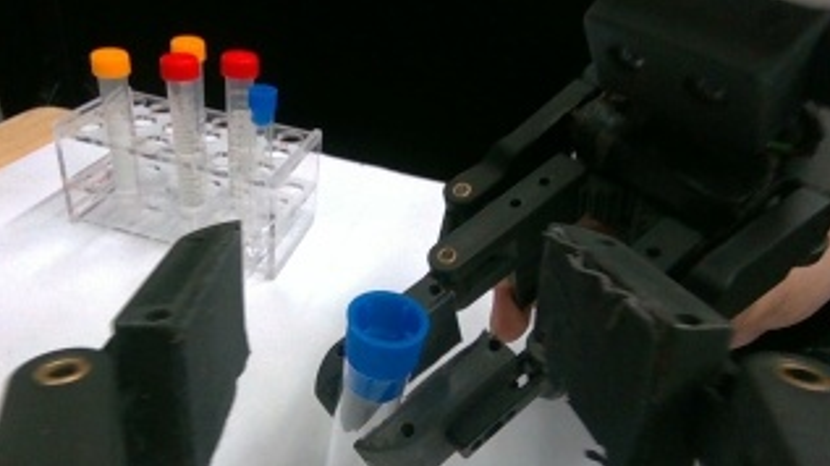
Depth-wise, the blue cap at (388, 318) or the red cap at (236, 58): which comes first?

The blue cap

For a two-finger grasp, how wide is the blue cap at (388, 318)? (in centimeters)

Approximately 1.5 cm

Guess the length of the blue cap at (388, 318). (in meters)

Approximately 0.023 m

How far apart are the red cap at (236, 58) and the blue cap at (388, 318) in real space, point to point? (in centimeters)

Approximately 25.6 cm

